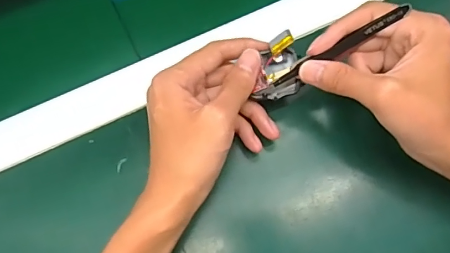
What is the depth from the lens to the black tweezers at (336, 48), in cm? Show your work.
Opposite edges: (274, 85), (410, 8)
Actual size across the line of sight ≈ 11.0 cm
Apparent size = √((410 − 274)² + (85 − 8)²) = 156 px
Focal length ≈ 420 px
Distance from the camera = focal length × actual size ÷ apparent size = 420 × 11.0 ÷ 156 = 29.6 cm
